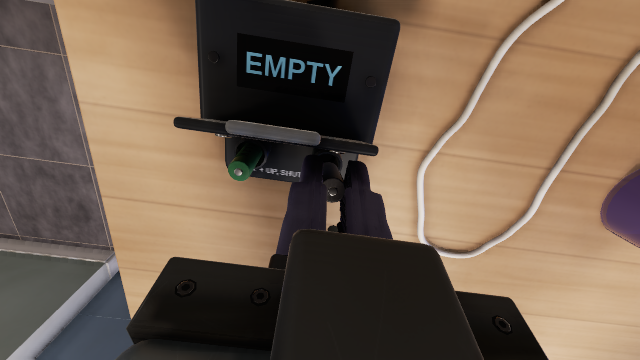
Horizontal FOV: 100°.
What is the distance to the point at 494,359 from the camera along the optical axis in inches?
2.38

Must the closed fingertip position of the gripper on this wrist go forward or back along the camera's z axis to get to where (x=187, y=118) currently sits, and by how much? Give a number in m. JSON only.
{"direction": "back", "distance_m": 0.043}

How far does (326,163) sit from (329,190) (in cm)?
4.5

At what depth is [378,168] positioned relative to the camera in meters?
0.242

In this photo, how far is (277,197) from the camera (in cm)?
25.6

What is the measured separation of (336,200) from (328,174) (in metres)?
0.016

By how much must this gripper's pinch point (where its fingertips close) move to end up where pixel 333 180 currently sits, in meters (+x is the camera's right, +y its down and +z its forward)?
(0.000, 0.001, -0.015)

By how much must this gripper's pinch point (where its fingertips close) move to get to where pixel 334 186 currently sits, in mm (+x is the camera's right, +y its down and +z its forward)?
(1, 5, -16)

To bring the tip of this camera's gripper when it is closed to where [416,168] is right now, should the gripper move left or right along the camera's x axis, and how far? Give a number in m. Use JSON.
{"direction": "right", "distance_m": 0.079}

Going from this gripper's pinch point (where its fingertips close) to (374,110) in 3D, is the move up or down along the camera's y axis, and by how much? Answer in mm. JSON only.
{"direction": "up", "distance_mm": 38}

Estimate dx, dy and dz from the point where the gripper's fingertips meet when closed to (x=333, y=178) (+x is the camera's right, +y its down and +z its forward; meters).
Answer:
(0.000, 0.000, -0.016)

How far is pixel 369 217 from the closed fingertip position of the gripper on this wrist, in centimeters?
5.2

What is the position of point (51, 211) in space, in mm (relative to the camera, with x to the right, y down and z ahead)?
(-1340, 157, 1344)

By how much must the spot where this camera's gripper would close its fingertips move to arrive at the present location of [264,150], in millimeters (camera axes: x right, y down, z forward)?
(-47, -20, 37)

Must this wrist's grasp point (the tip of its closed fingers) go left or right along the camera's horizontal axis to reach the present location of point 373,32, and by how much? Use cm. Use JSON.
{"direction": "right", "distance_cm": 2.0}

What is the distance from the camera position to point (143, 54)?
0.668 ft

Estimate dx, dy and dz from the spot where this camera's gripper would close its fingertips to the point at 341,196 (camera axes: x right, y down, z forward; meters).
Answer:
(0.005, 0.010, -0.013)

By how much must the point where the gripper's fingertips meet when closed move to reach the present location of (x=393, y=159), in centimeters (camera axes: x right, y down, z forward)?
(5.8, -1.7, 8.0)

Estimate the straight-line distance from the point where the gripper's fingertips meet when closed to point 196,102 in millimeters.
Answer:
138
